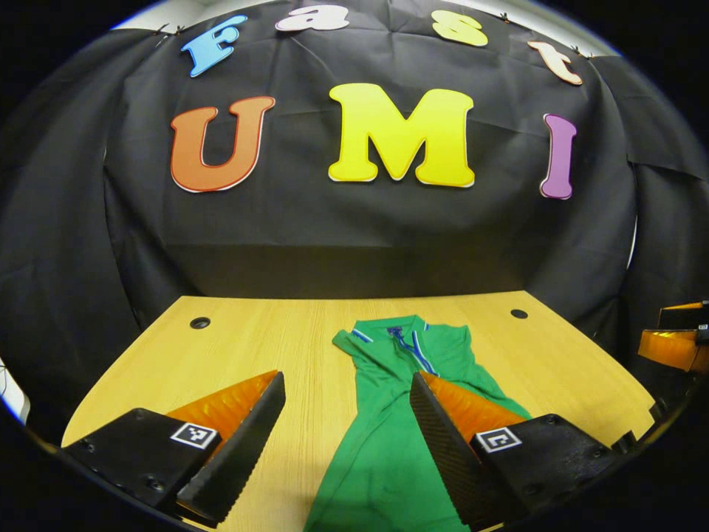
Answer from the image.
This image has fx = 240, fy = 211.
Of the shirt at (x=401, y=414) and the worktop at (x=269, y=332), which has the smaller depth?
shirt
For the log: distance between the worktop at (x=269, y=332) and the shirt at (x=401, y=414)? (Unit: centimeters) Roughly is fine. Number only.
32
I need to know: is point (x=470, y=253) over 77 cm from the camera?
No
how far is point (x=451, y=255) from point (x=513, y=207) in real life
(Unit: centimeters) Roughly is fine. Number only.
24
Could you check which is nearer to the camera, point (x=472, y=135) or point (x=196, y=267)?
point (x=472, y=135)
Farther one, point (x=312, y=184) or point (x=451, y=255)?
point (x=451, y=255)
depth of point (x=401, y=202)
(Unit: centimeters) Roughly is fine. Number only.
51
Depth estimate for point (x=513, y=207), please. (Unit: centimeters) Roughly is fine. Number only.
52
